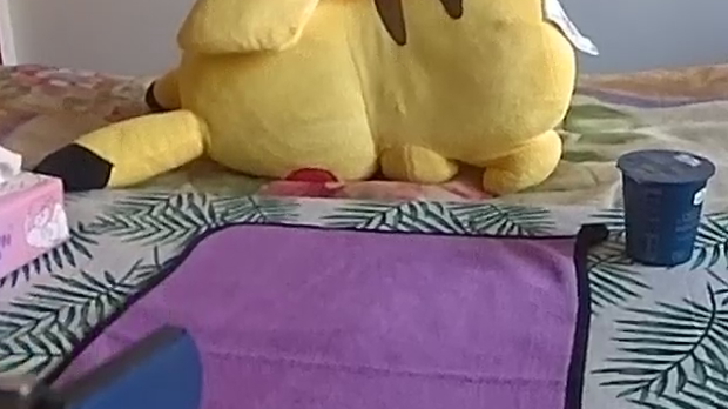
Prompt: If the dark blue cup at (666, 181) were slid straight up to the top edge of the photo, would it still be in the left half?
Response: no

Prompt: If this shot were displayed mirrored, like a selfie preview, is the yellow plush toy on the right or left of the dark blue cup?
Response: right

Prompt: If the photo were read like a map with north at the top, which of the yellow plush toy or the dark blue cup would be further north?
Response: the yellow plush toy

Prompt: Suppose the image is rotated 180 degrees. Which of the dark blue cup or the yellow plush toy would end up nearer the bottom edge?
Response: the yellow plush toy

